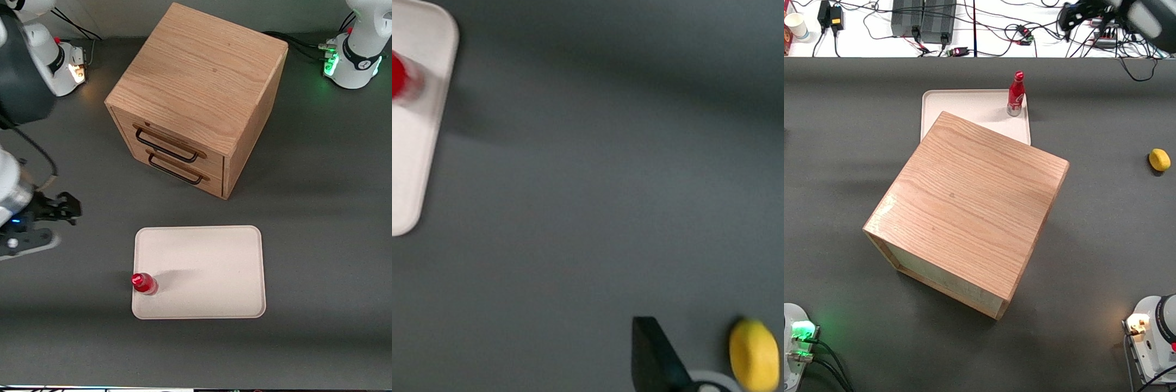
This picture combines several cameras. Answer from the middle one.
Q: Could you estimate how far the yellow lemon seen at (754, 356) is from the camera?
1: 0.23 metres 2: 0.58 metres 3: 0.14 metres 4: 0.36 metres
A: 2
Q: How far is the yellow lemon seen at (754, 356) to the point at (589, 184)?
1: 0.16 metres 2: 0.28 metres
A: 2
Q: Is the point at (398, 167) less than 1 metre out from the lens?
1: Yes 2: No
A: 1
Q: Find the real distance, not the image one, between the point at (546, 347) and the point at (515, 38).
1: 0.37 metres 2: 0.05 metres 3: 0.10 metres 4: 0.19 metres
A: 1
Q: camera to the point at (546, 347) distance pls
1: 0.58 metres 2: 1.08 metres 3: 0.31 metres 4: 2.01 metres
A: 1
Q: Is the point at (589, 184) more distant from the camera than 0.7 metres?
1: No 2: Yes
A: 1
